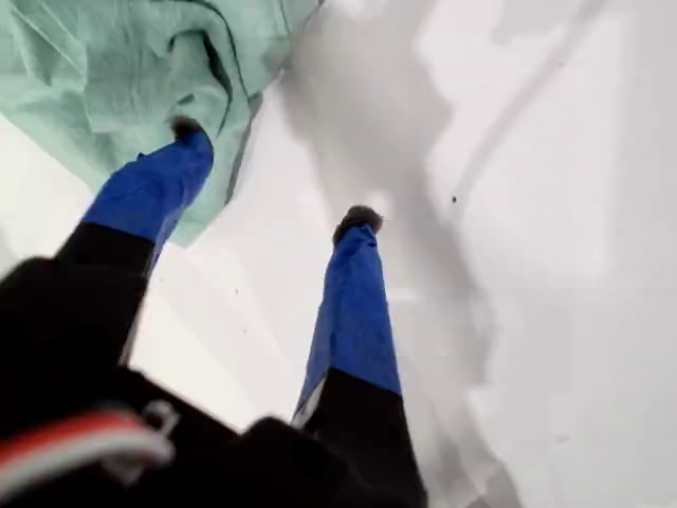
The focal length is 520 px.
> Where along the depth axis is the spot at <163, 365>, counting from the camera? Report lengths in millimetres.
around 360 mm
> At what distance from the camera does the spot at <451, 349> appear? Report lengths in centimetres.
around 25.6 cm
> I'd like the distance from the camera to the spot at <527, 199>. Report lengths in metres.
around 0.207 m
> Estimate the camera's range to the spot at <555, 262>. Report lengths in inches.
around 8.4 in
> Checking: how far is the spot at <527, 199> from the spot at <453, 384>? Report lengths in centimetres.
around 10.8 cm
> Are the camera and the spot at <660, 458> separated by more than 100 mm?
yes
